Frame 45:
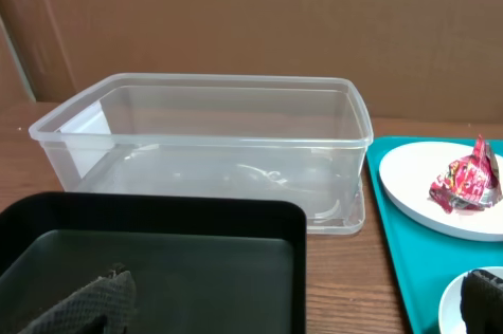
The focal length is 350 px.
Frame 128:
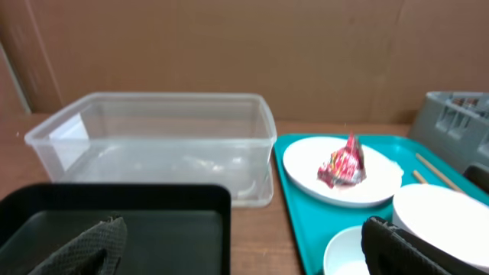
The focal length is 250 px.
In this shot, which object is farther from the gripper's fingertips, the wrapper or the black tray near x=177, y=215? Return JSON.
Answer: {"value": "wrapper"}
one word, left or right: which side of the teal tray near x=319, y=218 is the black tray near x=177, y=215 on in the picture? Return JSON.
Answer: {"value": "left"}
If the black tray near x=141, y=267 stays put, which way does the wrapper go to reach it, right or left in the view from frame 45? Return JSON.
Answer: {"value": "left"}
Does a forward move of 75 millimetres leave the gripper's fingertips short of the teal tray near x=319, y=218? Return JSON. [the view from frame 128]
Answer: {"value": true}
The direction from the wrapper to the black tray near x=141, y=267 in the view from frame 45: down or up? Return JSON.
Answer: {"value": "down"}
